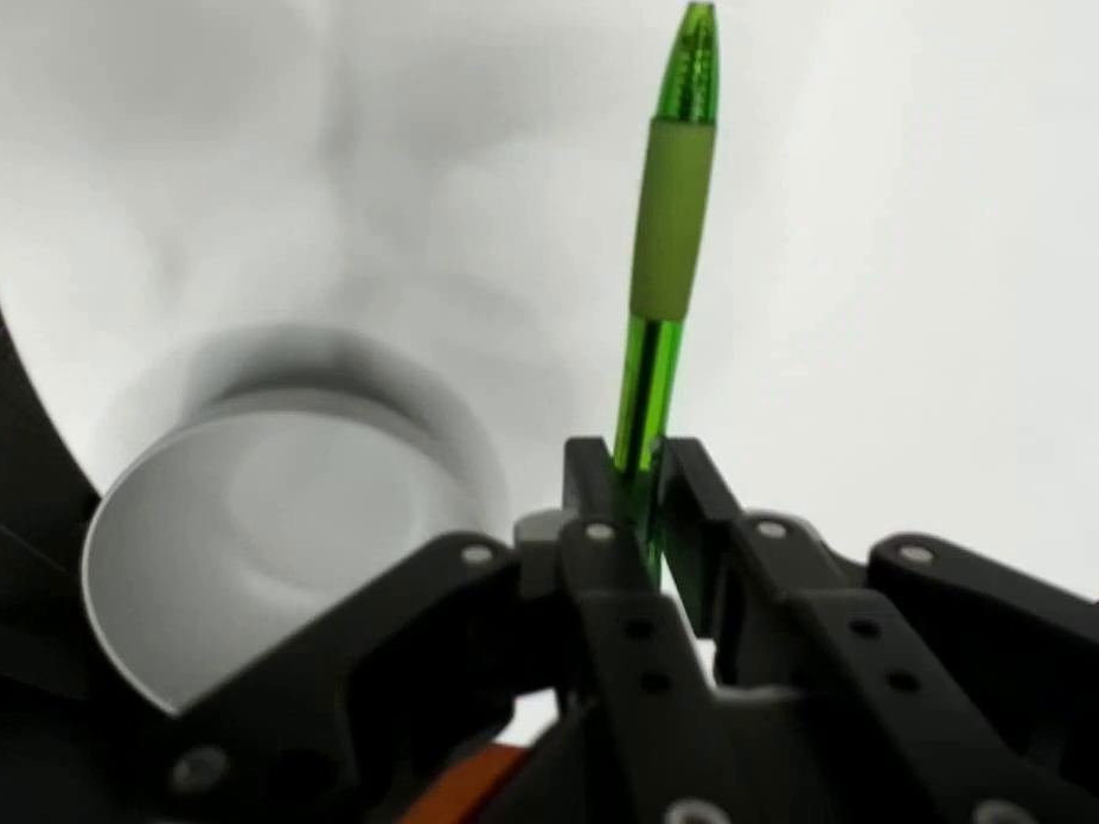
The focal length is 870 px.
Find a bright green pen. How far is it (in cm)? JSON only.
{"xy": [681, 144], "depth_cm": 14.4}
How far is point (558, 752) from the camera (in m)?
0.09
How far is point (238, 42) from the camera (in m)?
0.32
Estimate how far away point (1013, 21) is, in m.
0.33
